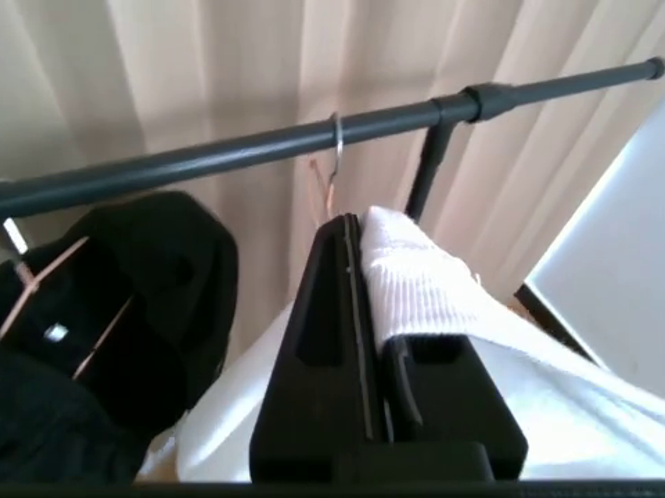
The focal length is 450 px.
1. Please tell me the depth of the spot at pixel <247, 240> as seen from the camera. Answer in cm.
87.1 cm
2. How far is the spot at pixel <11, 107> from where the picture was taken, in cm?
49.9 cm
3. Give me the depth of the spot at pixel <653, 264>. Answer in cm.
129.1 cm
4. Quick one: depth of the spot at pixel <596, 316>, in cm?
150.6 cm
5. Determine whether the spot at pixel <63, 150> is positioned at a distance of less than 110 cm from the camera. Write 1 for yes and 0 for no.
1
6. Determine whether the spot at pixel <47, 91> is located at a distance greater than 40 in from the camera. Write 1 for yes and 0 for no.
0
